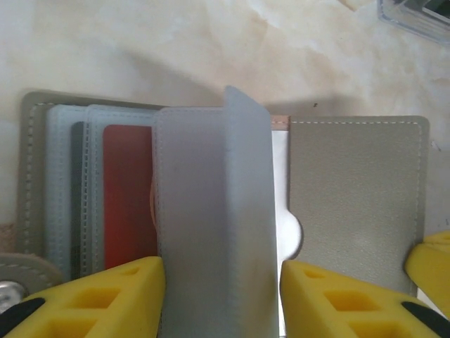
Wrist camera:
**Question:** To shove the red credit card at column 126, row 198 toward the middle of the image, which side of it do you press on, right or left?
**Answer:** Left

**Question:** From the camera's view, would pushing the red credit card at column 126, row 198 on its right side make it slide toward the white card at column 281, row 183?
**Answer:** No

